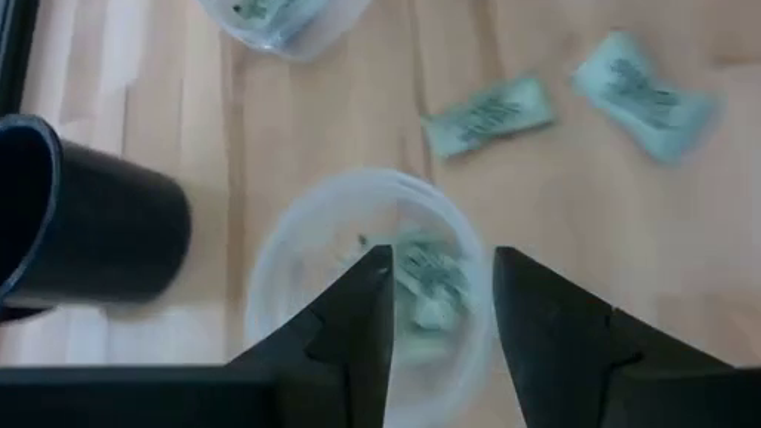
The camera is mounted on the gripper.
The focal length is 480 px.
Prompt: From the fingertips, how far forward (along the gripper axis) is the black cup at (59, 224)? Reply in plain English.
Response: Still 103mm.

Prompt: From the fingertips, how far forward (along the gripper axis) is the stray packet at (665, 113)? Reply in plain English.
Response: Still 108mm.

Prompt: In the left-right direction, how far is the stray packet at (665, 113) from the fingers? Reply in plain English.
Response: About 104mm to the right.

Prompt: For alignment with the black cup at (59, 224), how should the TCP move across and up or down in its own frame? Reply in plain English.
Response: Move the gripper 168mm to the left and 37mm down.

